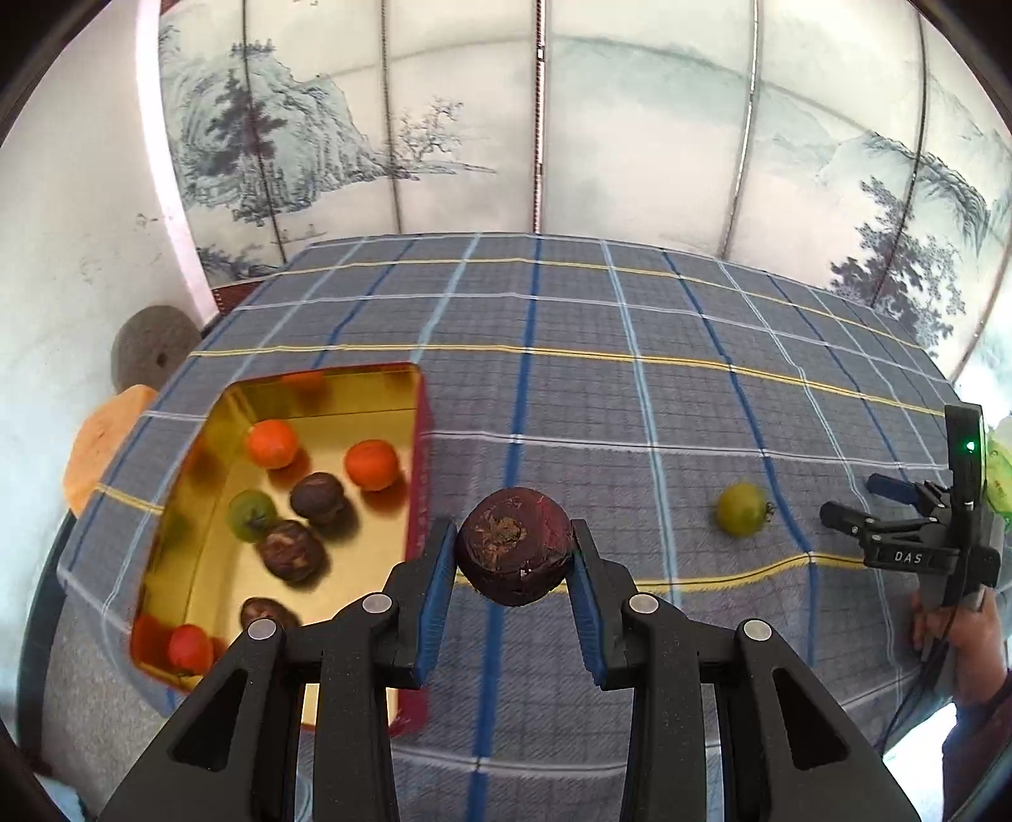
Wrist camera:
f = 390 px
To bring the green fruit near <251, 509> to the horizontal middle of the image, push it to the right.
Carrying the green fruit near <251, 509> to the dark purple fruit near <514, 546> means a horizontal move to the right in the frame.
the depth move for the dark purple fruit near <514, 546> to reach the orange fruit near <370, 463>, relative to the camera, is farther
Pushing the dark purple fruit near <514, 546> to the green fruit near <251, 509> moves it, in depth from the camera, farther
